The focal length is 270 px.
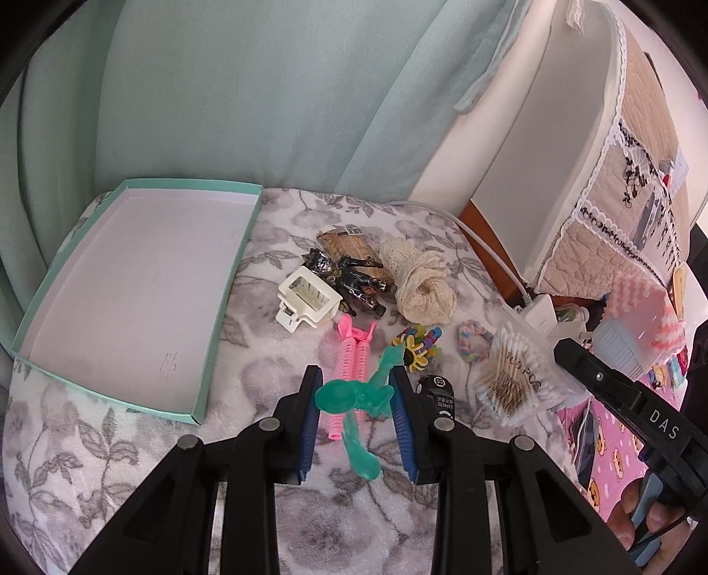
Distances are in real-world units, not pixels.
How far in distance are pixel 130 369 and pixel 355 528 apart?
214mm

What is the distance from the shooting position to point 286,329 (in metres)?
0.237

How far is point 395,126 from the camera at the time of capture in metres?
0.304

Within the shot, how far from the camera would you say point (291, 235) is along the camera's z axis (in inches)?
12.50

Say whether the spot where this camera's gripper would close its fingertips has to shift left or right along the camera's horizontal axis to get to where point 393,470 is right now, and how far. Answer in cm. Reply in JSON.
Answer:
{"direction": "right", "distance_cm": 3.2}

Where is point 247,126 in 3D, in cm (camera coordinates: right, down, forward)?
(-13.5, -22.8, 27.6)

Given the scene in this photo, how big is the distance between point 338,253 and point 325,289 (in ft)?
0.232

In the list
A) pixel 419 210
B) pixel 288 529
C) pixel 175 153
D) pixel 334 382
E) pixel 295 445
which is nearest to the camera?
pixel 295 445

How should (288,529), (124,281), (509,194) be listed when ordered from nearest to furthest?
(288,529) → (124,281) → (509,194)

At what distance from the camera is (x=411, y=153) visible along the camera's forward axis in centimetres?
35.4

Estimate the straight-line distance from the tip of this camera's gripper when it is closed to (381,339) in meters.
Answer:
0.130

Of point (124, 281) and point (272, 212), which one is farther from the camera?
point (272, 212)

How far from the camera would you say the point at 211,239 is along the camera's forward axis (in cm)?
27.6

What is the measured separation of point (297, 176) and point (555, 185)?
0.370 meters

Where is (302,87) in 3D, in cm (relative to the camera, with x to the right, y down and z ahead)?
(-6.0, -26.0, 24.8)

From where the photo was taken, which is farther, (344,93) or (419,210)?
(419,210)

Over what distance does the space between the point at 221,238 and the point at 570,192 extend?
0.444m

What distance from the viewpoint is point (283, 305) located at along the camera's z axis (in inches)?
9.05

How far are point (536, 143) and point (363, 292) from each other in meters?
0.350

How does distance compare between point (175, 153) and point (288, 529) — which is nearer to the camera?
point (288, 529)

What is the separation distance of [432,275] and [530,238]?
7.46 inches

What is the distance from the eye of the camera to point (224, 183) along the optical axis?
0.308 m

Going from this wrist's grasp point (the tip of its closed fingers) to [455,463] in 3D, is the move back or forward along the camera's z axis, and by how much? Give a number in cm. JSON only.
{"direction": "back", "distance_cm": 7.2}

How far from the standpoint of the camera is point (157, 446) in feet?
0.457

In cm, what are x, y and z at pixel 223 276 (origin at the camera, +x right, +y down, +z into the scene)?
(-12.9, -2.7, 25.0)

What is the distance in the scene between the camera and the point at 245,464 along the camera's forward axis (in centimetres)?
5.9

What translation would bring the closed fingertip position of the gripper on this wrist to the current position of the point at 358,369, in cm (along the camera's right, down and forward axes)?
(0.5, 1.7, 7.8)
